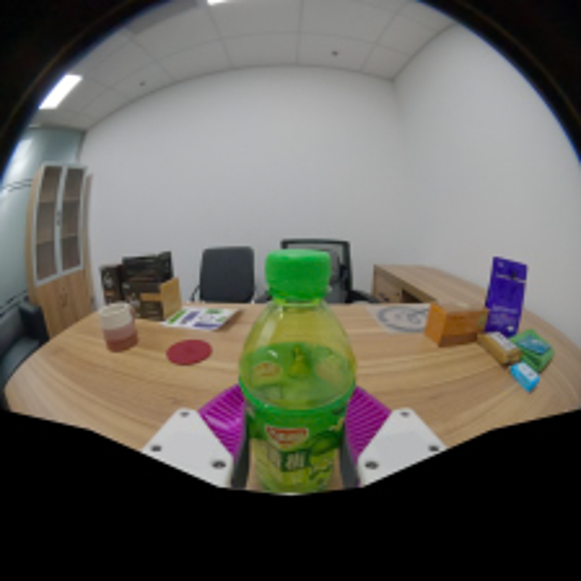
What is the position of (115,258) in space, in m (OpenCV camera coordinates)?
(-1.703, -0.301, 1.669)

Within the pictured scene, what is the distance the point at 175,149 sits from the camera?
1.418 m

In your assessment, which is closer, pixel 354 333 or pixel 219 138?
pixel 354 333

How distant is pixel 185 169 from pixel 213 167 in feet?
0.836

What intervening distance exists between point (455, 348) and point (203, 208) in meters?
1.735

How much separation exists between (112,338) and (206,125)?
1.789 m

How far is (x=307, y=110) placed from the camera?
1331 millimetres

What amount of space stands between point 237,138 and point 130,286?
4.815ft

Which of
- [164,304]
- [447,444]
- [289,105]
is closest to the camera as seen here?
[447,444]

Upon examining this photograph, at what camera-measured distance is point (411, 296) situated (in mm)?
960

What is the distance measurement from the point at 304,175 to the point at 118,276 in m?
1.396

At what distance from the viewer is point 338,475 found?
0.155m

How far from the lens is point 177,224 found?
159.7 centimetres

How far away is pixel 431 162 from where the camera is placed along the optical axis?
1.123 m

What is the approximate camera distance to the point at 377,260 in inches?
64.46

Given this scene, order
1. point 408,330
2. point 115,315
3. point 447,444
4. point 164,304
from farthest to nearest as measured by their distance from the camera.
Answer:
point 164,304 > point 408,330 > point 115,315 > point 447,444

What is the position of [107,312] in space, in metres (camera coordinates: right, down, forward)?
(-0.394, 0.050, 0.360)

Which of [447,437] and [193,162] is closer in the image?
[447,437]

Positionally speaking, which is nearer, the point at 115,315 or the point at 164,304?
the point at 115,315

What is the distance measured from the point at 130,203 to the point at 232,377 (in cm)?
203.5

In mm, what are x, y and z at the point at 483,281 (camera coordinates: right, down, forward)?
(983, -40, 838)

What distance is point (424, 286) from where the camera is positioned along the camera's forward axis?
2.758 feet

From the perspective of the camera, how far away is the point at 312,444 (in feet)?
0.304
